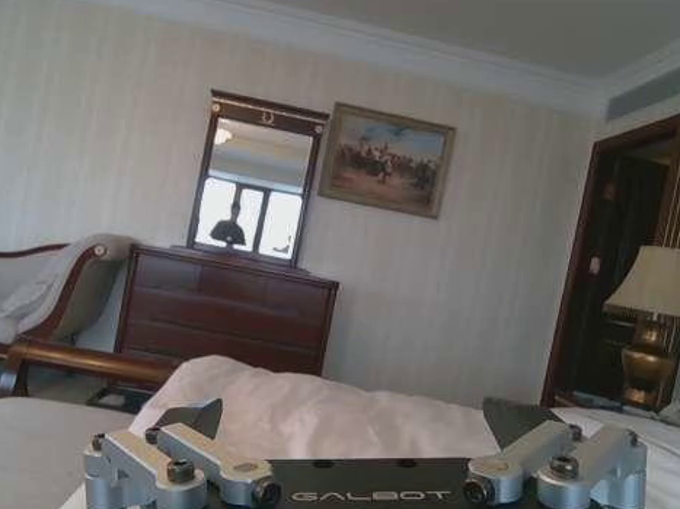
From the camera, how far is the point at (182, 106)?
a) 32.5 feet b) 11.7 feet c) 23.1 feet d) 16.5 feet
b)
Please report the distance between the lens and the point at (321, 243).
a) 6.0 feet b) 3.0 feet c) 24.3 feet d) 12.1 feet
d)
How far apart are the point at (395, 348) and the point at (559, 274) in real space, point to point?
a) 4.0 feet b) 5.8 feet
a)
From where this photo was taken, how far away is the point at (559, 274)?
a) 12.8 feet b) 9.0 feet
a)
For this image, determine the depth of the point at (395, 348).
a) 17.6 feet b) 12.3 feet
b)
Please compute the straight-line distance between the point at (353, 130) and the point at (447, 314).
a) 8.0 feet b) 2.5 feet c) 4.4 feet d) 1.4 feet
c)
